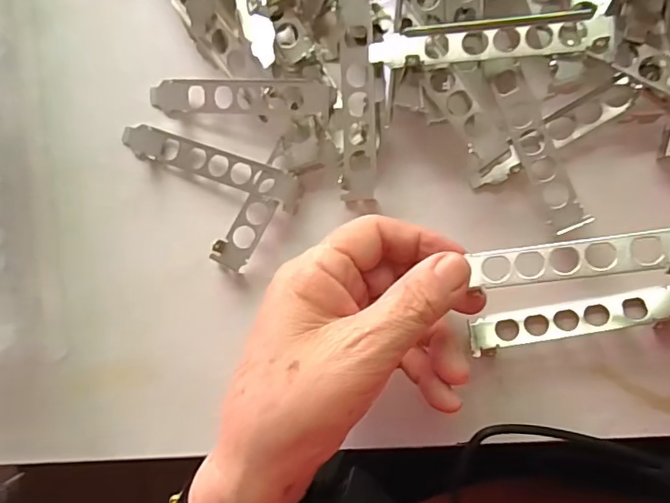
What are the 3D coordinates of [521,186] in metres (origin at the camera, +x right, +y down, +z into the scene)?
(0.102, -0.034, 0.279)

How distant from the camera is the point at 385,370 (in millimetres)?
211

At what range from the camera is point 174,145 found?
32.7cm

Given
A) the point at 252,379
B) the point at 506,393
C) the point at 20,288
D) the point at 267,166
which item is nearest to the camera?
the point at 252,379

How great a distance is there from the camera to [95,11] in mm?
348

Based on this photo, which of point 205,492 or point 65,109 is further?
point 65,109

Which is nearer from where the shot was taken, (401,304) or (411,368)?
(401,304)

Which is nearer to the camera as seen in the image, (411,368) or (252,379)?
(252,379)

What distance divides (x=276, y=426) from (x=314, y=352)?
0.107 feet

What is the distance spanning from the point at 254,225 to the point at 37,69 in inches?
7.05

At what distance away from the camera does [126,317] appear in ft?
1.109

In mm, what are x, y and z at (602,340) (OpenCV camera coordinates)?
(144, 48, 267)

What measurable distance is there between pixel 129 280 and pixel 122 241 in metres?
0.025

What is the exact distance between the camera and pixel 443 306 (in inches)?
8.84

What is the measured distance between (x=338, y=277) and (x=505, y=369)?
0.117 metres

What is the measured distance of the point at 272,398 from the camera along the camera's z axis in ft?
0.680

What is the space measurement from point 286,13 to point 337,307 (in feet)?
0.579

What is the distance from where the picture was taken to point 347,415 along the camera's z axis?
0.211m

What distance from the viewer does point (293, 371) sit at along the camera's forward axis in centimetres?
20.8

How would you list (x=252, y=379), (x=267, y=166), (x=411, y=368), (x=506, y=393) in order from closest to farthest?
(x=252, y=379), (x=411, y=368), (x=506, y=393), (x=267, y=166)

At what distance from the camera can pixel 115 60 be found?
1.126 feet

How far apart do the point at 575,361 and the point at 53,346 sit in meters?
0.318

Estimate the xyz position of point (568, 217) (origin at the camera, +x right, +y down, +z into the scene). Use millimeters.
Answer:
(123, -17, 267)
